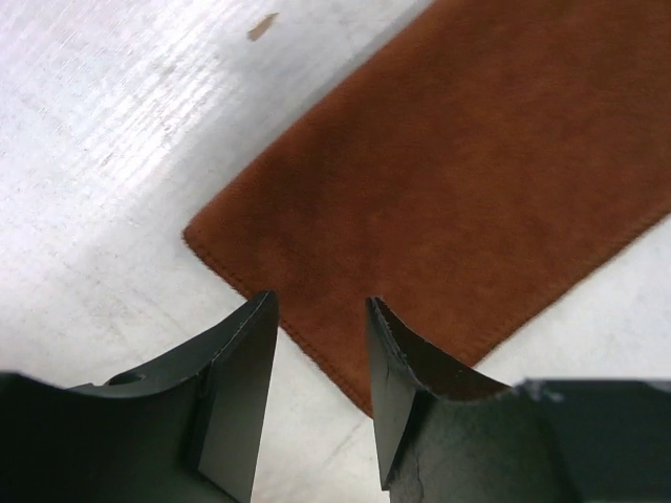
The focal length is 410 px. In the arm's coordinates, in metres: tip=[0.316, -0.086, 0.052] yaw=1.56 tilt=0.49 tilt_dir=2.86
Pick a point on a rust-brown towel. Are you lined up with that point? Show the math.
Rust-brown towel: pixel (490, 157)
Going straight down, the gripper lands at: (312, 265)
Gap right in the image ~ 0.075 m
Gap up in the image ~ 0.046 m
Image right, in the arm's axes = (cos(yaw), sin(yaw)) = (cos(1.56), sin(1.56)) = (0.011, 1.000)
Image up, in the arm's axes = (-sin(yaw), cos(yaw)) = (-1.000, 0.011)
Move = gap right * image right + gap up * image up = 0.075 * (0.011, 1.000) + 0.046 * (-1.000, 0.011) = (-0.045, 0.076) m
Goal = tip + move = (0.316, -0.086) + (-0.045, 0.076) = (0.271, -0.010) m
Distance to move = sqrt((-0.045)**2 + 0.076**2) = 0.088 m
Lined up (within 0.02 m)? 0.088 >= 0.02, so no
